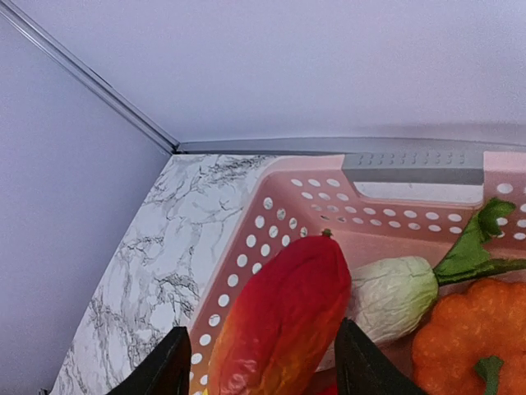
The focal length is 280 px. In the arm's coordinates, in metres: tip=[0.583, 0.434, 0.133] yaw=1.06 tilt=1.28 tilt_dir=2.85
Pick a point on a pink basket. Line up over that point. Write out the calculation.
Pink basket: pixel (304, 195)
Spot straight below the gripper: (279, 342)
Offset right in the image ≈ -0.002 m
Offset up in the image ≈ 0.114 m
Image right, in the arm's axes = (cos(yaw), sin(yaw)) = (cos(1.06), sin(1.06)) = (0.489, 0.872)
Image up, in the arm's axes = (-sin(yaw), cos(yaw)) = (-0.872, 0.489)
Move = offset right × image right + offset up × image up = -0.002 × (0.489, 0.872) + 0.114 × (-0.872, 0.489) = (-0.100, 0.054) m
New position = tip + move = (0.583, 0.434) + (-0.100, 0.054) = (0.483, 0.488) m
Distance to move = √((-0.100)² + 0.054²) = 0.114 m
Lined up before moving (within 0.02 m)? 0.114 ≥ 0.02, so no
